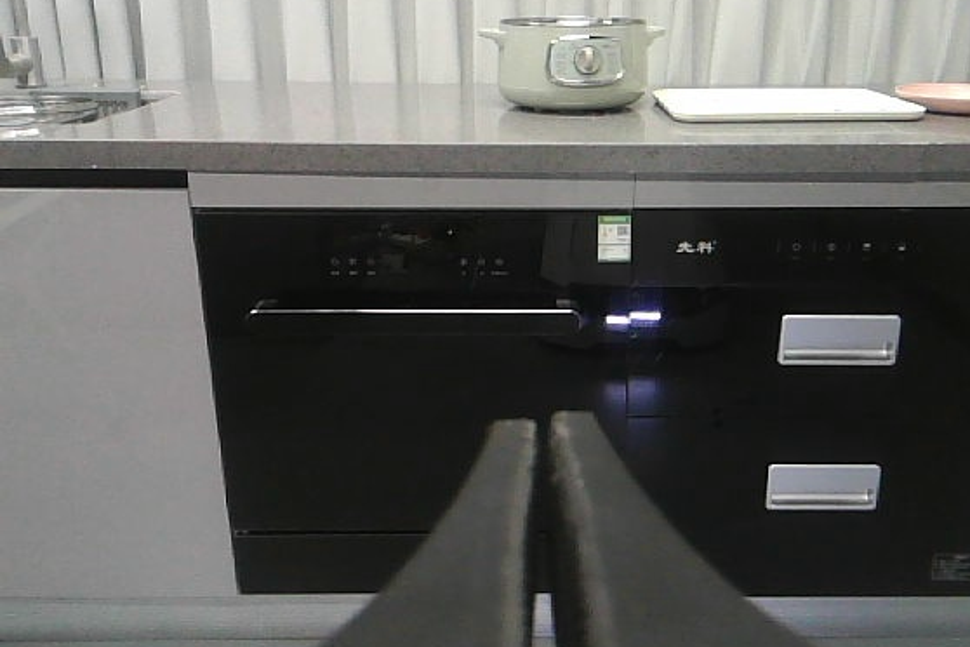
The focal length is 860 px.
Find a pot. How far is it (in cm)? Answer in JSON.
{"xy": [569, 63], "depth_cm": 129.0}
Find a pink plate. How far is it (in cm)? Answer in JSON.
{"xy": [948, 98], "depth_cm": 131.4}
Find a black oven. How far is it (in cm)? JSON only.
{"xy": [812, 380], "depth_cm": 123.6}
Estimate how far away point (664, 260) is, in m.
1.178
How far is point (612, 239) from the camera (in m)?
1.168
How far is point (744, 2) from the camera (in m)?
1.665
